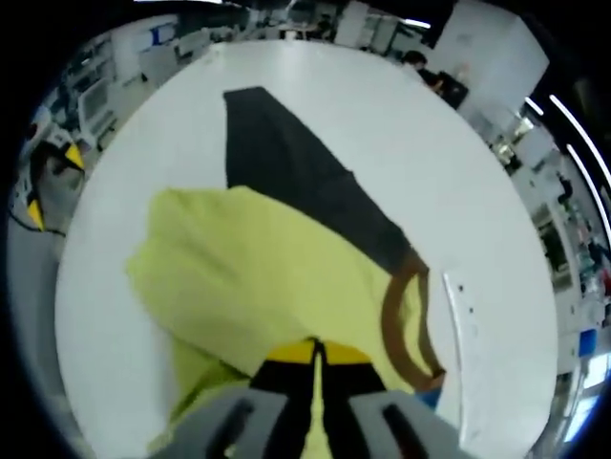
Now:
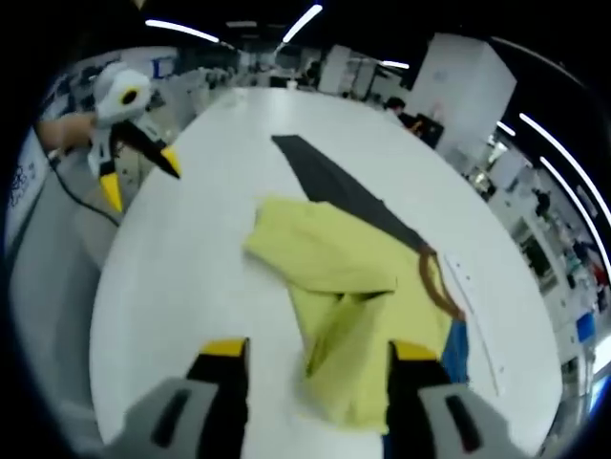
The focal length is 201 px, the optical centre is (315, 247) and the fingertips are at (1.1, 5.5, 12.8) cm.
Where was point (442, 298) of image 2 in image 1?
[411, 359]
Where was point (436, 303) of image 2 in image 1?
[396, 369]
